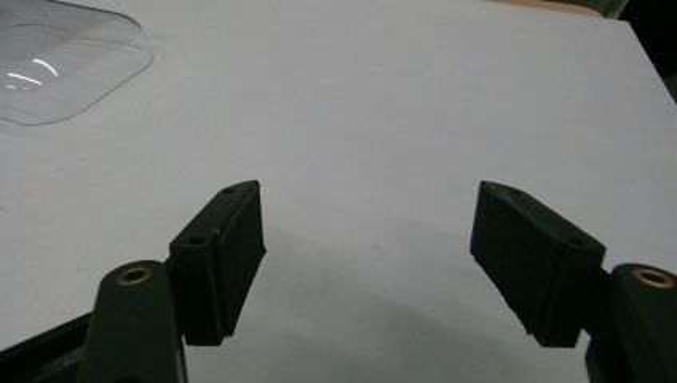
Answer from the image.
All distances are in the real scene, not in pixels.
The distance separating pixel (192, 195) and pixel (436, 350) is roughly twelve centimetres.
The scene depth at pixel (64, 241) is fourteen centimetres.
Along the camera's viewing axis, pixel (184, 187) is sixteen centimetres out.
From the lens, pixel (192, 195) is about fifteen centimetres away.
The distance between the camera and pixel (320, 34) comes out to twenty-six centimetres.
